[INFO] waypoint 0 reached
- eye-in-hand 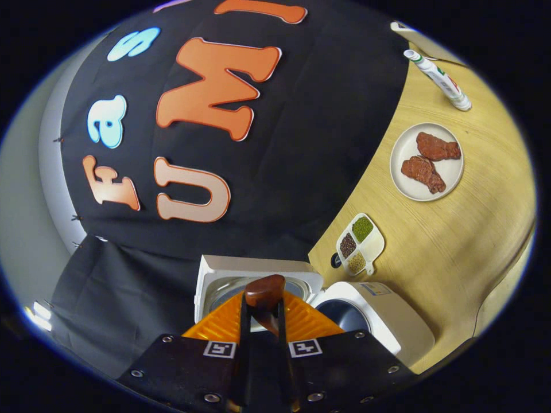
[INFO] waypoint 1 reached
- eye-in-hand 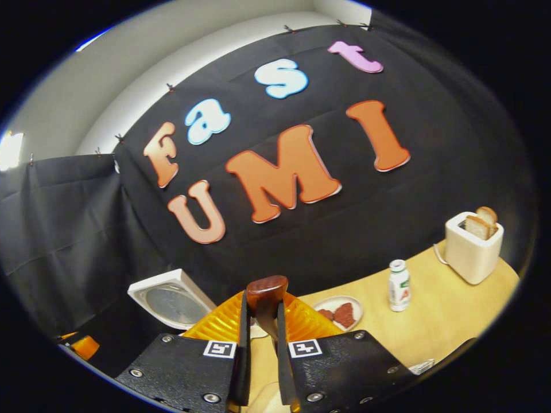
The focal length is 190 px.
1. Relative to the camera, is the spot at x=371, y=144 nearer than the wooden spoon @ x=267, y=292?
No
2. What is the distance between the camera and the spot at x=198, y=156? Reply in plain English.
30.7 inches from the camera.
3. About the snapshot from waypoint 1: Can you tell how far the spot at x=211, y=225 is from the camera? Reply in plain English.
Its depth is about 33.3 inches.
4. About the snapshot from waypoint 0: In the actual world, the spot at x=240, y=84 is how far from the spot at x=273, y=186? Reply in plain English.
16.5 inches
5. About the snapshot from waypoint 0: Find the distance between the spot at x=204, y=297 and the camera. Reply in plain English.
It's about 9.1 inches away.
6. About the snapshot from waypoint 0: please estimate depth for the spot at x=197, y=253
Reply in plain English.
Maybe 34.3 inches.
